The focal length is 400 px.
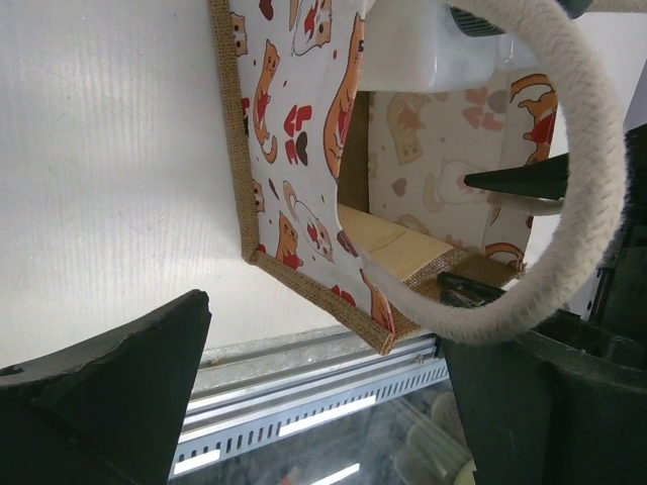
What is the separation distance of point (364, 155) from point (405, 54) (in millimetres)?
197

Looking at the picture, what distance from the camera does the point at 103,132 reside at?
0.232 m

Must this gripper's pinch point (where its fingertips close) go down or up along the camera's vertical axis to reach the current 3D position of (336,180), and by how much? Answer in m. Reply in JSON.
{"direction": "up", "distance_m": 0.045}

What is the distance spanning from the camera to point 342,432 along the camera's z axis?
476 mm

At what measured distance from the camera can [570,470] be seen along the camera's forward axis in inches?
2.76

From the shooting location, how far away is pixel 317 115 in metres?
0.174

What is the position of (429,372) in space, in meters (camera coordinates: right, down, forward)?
(0.146, 0.175, 0.550)

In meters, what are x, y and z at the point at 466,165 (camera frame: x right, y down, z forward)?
(0.101, -0.057, 0.279)

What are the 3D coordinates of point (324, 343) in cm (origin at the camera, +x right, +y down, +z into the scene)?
(0.0, 9.9, 40.5)

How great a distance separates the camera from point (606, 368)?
0.073 m

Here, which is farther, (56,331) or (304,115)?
(56,331)

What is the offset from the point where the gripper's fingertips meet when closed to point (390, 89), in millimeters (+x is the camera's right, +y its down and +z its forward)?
(28, -85, 19)

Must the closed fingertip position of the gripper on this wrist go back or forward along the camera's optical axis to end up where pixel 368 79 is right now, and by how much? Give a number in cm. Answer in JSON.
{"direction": "forward", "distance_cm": 2.5}

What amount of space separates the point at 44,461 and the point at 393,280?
0.122 m

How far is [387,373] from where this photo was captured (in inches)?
19.30

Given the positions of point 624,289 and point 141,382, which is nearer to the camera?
point 141,382

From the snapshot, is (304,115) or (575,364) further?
(304,115)

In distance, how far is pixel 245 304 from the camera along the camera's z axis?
332mm

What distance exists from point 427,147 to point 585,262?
24.4 centimetres

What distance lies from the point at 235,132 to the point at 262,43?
63mm

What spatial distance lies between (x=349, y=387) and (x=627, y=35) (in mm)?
630

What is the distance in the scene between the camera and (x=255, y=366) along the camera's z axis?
0.362 meters

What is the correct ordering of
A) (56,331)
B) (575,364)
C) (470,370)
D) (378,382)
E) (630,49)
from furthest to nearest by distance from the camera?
1. (630,49)
2. (378,382)
3. (56,331)
4. (470,370)
5. (575,364)

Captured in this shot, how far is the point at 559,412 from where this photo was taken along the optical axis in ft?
0.230

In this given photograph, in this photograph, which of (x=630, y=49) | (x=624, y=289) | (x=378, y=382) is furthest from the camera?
(x=630, y=49)

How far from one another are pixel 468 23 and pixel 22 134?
0.227 metres

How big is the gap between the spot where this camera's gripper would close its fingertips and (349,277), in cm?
6.0
